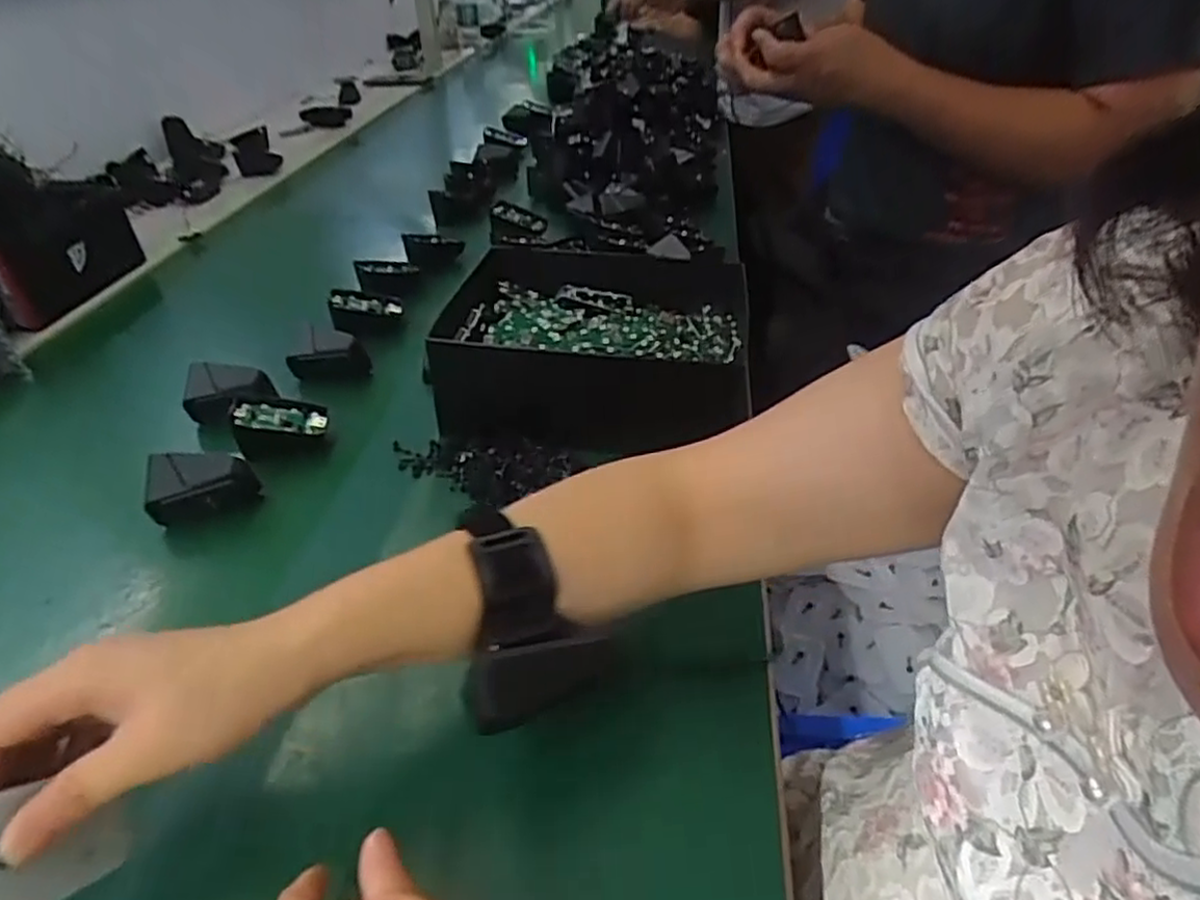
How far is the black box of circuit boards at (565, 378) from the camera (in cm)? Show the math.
Edge pixels: (426, 344), (748, 366)
Actual span ≈ 26.4 cm
Span in pixels = √((748 − 426)² + (366 − 344)²) = 323 px
Focal length ≈ 740 px
Distance from the camera = focal length × actual span ÷ span in pixels = 740 × 26.4 ÷ 323 = 60.5 cm
